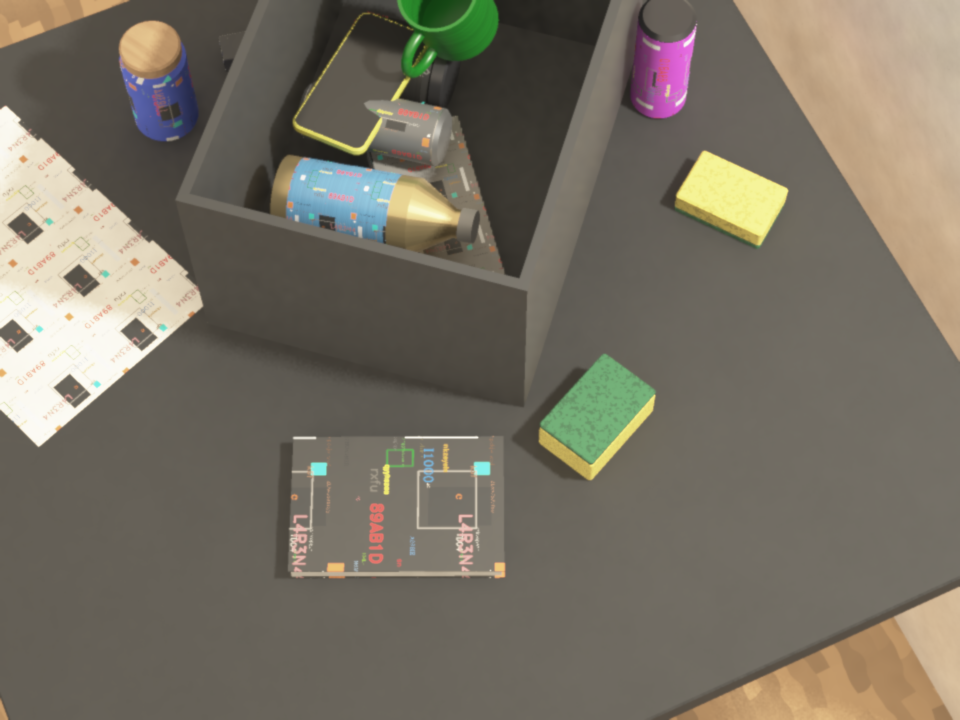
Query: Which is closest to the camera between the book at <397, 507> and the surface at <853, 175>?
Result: book at <397, 507>
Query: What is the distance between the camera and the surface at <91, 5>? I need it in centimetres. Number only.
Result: 305
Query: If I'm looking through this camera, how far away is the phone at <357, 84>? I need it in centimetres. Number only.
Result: 195
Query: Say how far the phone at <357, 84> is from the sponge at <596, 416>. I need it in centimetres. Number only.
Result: 38
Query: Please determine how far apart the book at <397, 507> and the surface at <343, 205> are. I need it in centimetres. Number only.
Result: 27
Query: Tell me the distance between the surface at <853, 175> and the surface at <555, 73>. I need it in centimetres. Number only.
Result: 35
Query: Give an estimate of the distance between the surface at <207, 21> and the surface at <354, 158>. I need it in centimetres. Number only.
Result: 22
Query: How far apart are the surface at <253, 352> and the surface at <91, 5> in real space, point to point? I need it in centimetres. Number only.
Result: 127
